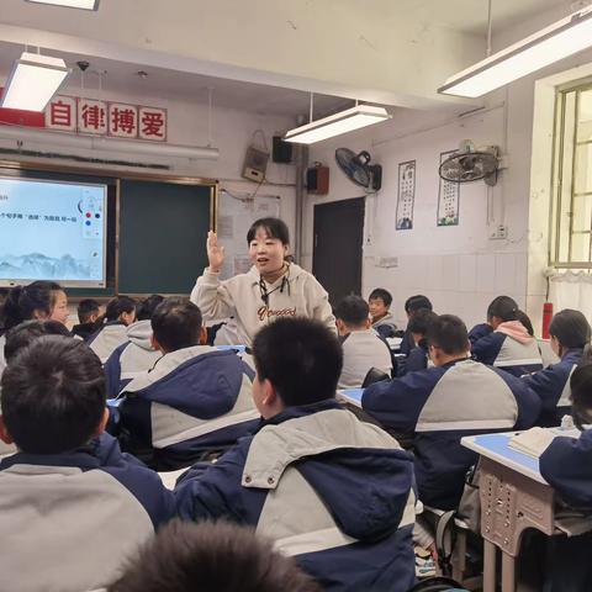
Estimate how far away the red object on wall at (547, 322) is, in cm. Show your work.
Opposite edges: (548, 301), (546, 338)
Physical size ≈ 28.0 cm
Size in pixels = √((548 − 546)² + (338 − 301)²) = 37 px
Focal length ≈ 580 px
Depth = focal length × physical size / size in pixels = 580 × 28.0 / 37 = 438.9 cm
